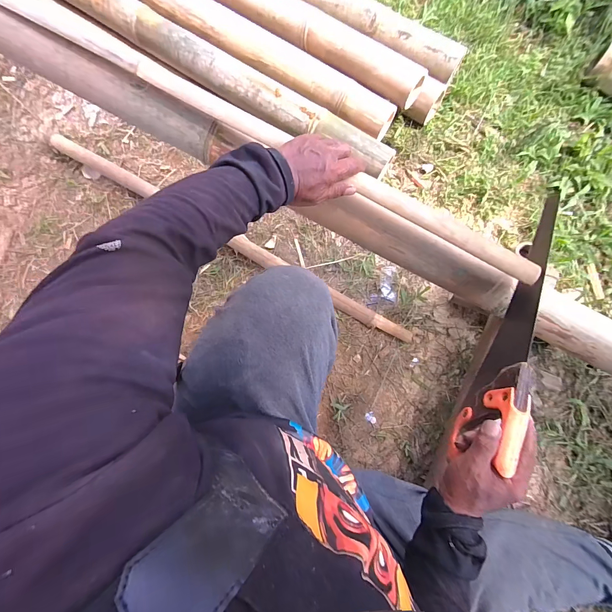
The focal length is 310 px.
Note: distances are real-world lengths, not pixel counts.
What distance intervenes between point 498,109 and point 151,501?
1.08 m

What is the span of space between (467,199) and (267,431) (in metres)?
0.77

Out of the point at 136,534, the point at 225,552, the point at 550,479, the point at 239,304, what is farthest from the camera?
the point at 550,479

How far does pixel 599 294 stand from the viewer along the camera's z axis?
29.36 inches

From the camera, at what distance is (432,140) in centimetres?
80.9

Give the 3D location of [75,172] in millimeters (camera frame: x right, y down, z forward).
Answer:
(-623, -361, 832)

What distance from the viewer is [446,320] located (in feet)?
2.39

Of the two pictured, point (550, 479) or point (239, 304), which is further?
point (550, 479)

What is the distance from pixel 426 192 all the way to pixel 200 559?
85.4 centimetres

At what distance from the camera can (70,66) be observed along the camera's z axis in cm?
50.8

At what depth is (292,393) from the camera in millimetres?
383

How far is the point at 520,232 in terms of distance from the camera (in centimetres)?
75.8

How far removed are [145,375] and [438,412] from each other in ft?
2.22

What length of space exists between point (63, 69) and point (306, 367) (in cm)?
63.2

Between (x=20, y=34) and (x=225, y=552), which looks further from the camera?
(x=20, y=34)

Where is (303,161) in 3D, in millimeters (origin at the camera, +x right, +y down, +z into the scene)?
(-3, -196, 418)

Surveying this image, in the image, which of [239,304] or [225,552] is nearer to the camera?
[225,552]

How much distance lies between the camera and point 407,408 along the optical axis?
27.74 inches

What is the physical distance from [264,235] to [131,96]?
1.220ft

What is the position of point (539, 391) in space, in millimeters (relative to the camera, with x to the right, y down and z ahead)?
(529, 194, 698)

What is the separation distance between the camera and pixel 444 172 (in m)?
0.80

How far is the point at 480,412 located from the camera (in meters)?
0.44

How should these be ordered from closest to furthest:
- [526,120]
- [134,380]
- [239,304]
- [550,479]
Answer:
[134,380] → [239,304] → [550,479] → [526,120]
